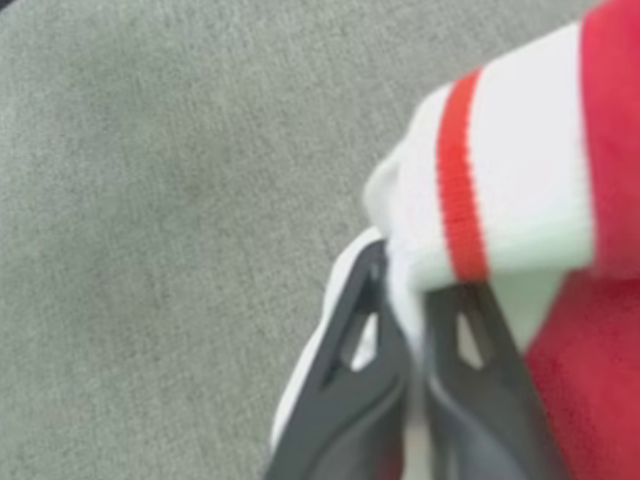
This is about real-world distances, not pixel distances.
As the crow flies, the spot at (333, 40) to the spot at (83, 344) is 12.6 centimeters.
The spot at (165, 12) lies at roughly 29.6 centimeters from the camera.
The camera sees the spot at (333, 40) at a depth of 26.5 centimeters.
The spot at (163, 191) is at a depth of 26.9 centimeters.
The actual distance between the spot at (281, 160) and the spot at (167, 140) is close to 4.5 centimeters.
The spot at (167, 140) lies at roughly 27.6 centimeters from the camera.
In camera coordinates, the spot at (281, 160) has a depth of 25.5 centimeters.
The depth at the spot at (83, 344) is 26.4 centimeters.
